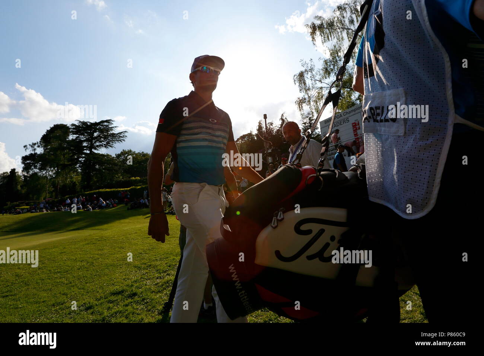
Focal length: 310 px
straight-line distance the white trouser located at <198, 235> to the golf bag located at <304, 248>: 106 centimetres.
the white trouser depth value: 195 centimetres.
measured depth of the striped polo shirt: 205 centimetres.
